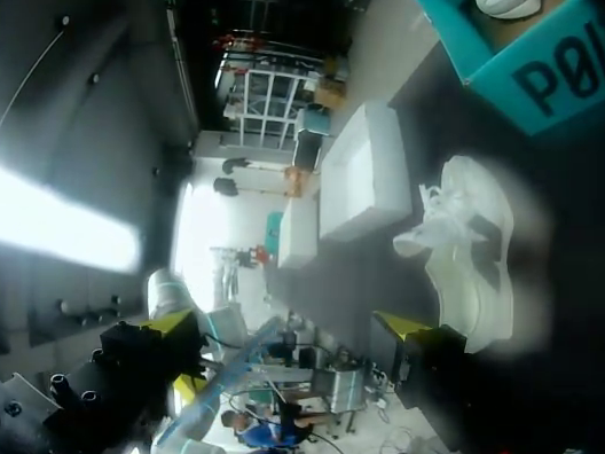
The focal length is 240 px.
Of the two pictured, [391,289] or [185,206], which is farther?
[185,206]

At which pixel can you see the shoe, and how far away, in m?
(466, 248), 0.241 m

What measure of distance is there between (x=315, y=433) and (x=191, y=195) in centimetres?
483.9

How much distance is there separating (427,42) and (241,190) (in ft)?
13.648

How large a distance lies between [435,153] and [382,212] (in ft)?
0.579

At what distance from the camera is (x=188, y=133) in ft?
14.730

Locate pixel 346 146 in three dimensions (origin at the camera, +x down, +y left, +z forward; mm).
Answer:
(-255, -142, 731)

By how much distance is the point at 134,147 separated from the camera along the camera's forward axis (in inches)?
119.72

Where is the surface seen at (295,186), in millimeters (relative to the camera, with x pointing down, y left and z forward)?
(-836, 151, 4938)

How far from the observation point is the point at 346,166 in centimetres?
85.1

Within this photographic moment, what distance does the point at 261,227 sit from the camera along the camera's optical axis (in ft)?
15.139

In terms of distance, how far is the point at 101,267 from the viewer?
2.464 metres

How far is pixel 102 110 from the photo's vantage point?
1.925 meters

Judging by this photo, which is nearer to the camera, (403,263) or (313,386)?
(403,263)

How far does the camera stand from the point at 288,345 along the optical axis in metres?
3.210

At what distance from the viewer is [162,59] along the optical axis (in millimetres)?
2509

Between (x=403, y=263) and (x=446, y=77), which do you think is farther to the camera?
(x=403, y=263)

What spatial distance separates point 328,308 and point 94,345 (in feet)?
9.762
